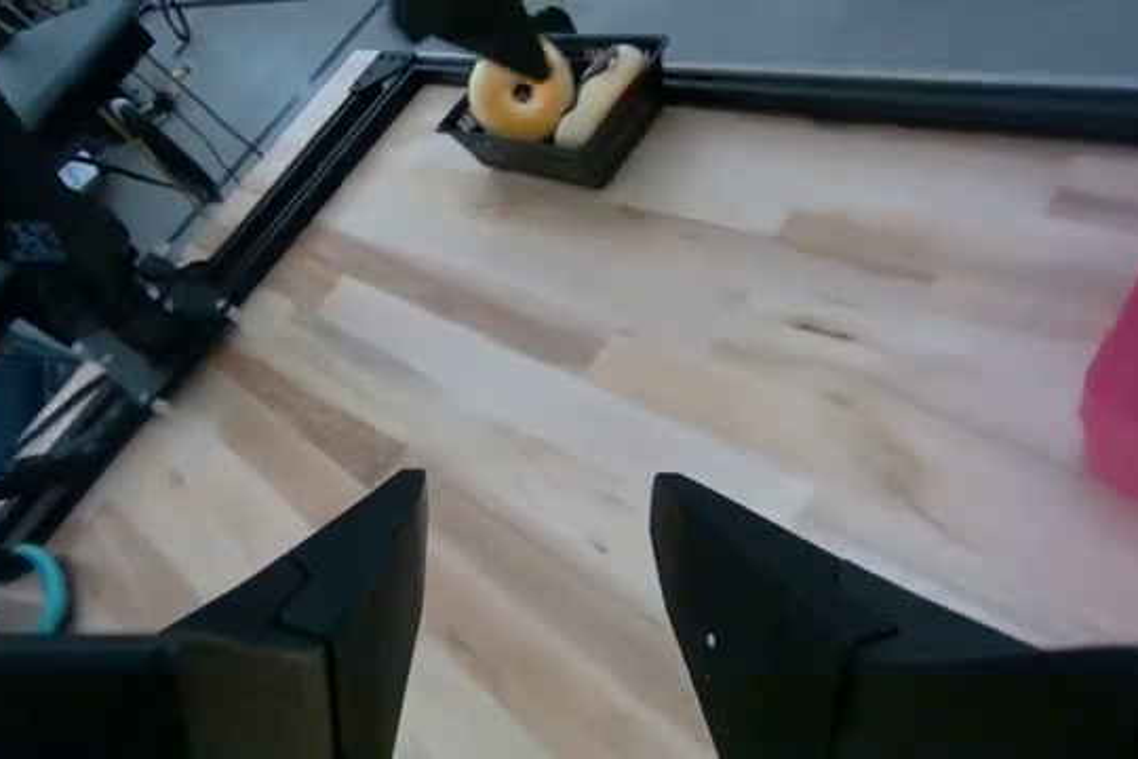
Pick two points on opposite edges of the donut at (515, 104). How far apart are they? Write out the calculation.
True size ~ 7.6 cm
Opposite edges: (474, 112), (571, 79)
Size in the image = sqrt((571 - 474)**2 + (112 - 79)**2) = 102 px
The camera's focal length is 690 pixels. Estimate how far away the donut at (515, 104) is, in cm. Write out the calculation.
Distance = focal length * true size / size in the image = 690 * 7.6 / 102 = 51.4 cm
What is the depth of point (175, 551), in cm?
52.2
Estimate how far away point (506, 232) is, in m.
0.534
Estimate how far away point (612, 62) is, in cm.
46.9
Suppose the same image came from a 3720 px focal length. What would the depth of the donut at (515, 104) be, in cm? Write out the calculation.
Distance = focal length * true size / size in the image = 3720 * 7.6 / 102 = 277.2 cm
